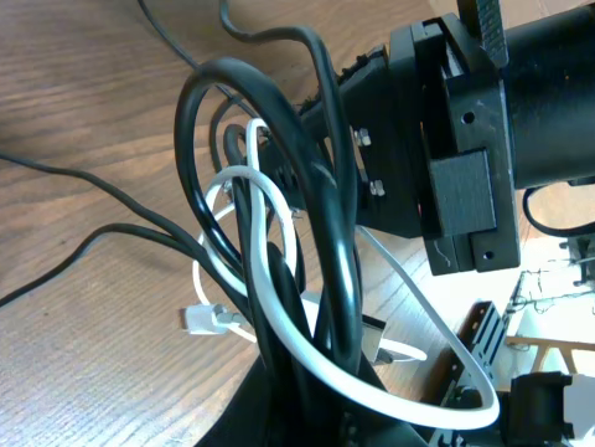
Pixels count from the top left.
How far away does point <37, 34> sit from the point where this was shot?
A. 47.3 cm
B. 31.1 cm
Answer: B
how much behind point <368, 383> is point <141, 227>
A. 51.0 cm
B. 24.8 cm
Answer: B
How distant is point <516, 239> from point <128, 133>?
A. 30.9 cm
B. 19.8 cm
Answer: A
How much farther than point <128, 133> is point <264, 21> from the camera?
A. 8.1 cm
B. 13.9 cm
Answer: B
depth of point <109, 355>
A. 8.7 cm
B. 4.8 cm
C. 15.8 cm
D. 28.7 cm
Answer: D
